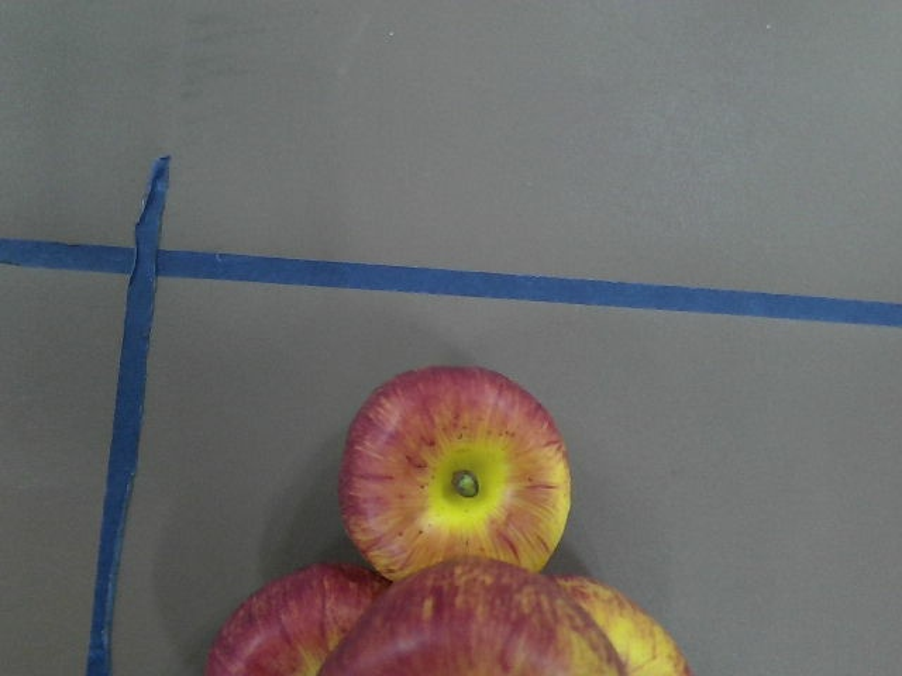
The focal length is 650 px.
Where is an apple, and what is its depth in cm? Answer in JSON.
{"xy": [455, 468], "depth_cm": 18.2}
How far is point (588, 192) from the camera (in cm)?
25.4
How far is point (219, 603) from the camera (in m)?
0.23
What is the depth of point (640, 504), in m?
0.24
